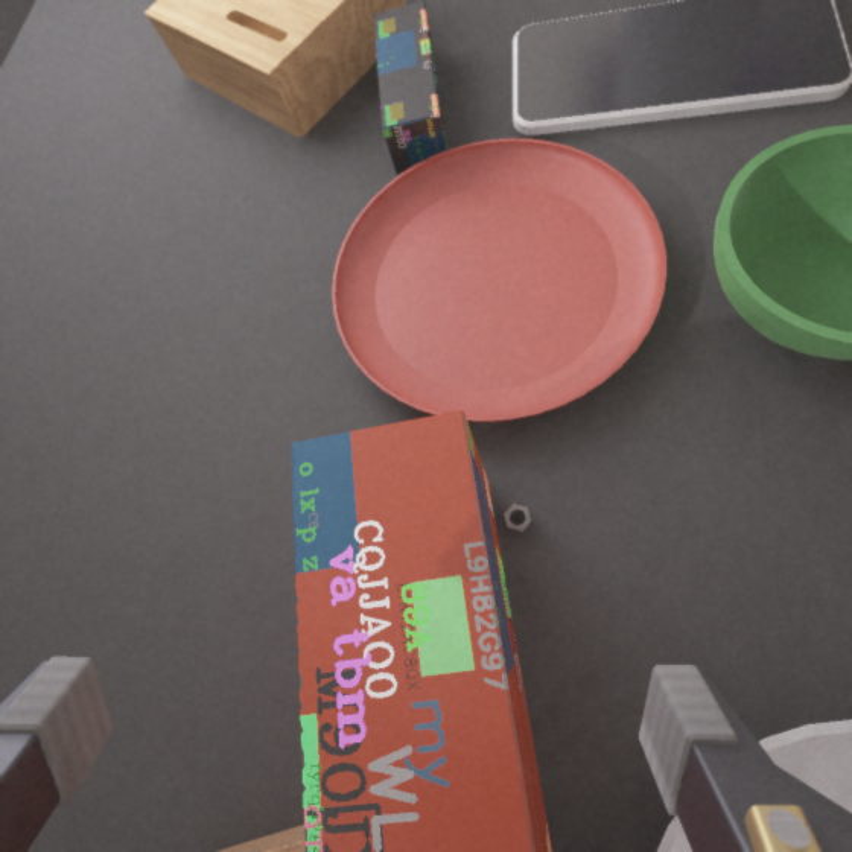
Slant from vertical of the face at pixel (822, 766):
53°
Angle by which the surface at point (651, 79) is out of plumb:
90°
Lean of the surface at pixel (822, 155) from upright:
12°
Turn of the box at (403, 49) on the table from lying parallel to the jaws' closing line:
84°
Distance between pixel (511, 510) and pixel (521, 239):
5 inches
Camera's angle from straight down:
23°
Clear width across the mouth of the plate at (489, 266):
6 inches
